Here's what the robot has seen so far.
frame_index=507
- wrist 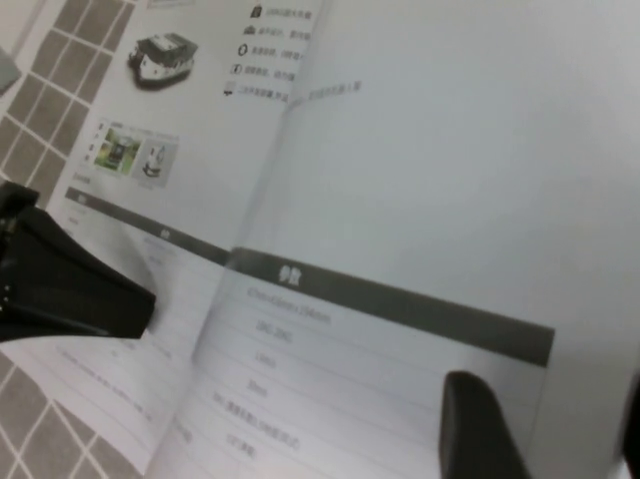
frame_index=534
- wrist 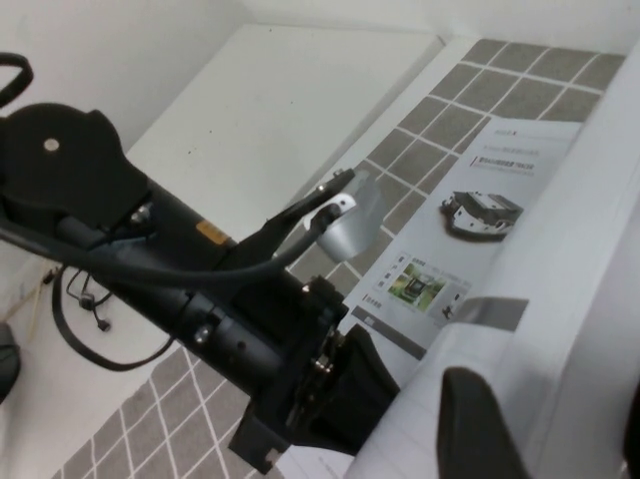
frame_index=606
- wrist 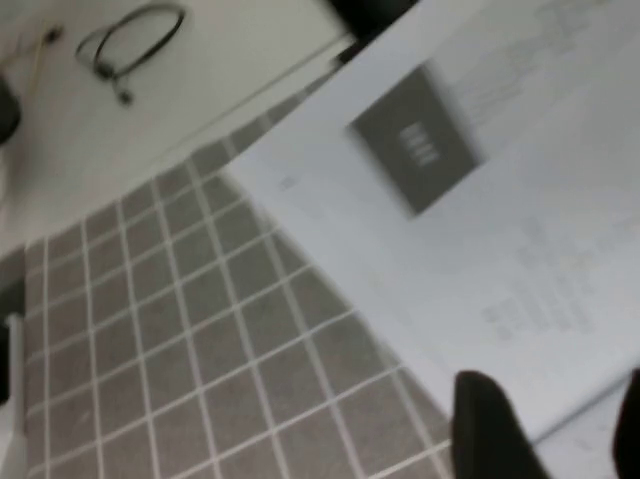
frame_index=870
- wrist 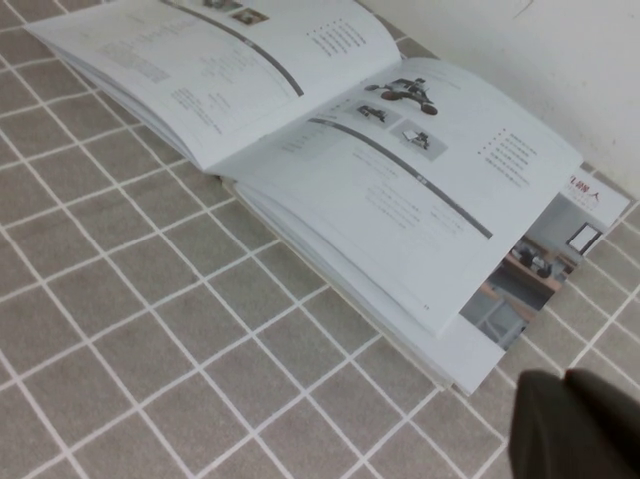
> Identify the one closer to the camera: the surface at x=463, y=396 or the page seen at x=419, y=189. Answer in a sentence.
I'd say the surface at x=463, y=396.
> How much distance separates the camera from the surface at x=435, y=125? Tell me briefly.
50.9 cm from the camera.
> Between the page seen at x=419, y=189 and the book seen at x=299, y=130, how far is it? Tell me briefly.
Roughly 10.5 cm.
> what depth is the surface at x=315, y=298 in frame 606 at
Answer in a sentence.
The camera is 38.9 cm from the surface at x=315, y=298 in frame 606.
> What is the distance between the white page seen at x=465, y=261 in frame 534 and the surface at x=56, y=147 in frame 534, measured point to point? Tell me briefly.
Best guess: 23.9 cm.
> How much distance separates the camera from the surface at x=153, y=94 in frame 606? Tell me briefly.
About 62.8 cm.
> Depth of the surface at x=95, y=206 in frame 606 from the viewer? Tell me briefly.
About 56.0 cm from the camera.
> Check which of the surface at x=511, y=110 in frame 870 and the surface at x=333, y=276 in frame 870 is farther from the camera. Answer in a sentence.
That's the surface at x=511, y=110 in frame 870.
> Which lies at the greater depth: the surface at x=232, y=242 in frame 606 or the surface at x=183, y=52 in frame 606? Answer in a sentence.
That would be the surface at x=183, y=52 in frame 606.
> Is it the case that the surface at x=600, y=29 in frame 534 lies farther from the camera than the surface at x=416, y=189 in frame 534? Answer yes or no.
No
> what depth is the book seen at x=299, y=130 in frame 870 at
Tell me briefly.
Maybe 47.5 cm.
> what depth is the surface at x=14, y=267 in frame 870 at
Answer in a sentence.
It's about 34.8 cm away.
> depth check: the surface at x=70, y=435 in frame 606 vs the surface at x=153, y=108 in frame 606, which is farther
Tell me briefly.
the surface at x=153, y=108 in frame 606
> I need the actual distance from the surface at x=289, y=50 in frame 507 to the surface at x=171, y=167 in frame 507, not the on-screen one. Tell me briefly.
roughly 9.0 cm
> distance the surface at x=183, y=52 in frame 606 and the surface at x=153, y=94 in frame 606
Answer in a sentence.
My estimate is 6.0 cm.
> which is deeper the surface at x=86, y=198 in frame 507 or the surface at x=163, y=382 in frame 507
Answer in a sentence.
The surface at x=86, y=198 in frame 507 is farther.
